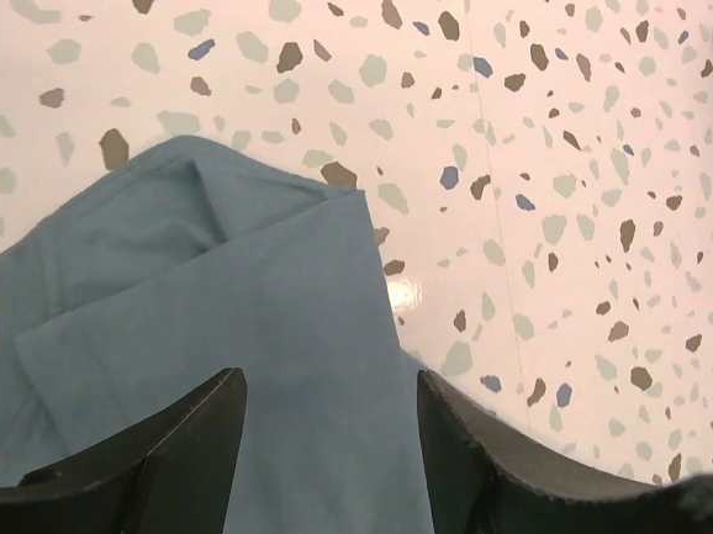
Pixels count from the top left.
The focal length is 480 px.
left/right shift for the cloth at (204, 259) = 7 centimeters left
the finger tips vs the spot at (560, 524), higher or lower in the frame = higher
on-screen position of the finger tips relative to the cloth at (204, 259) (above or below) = below
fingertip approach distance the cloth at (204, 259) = 9 centimeters
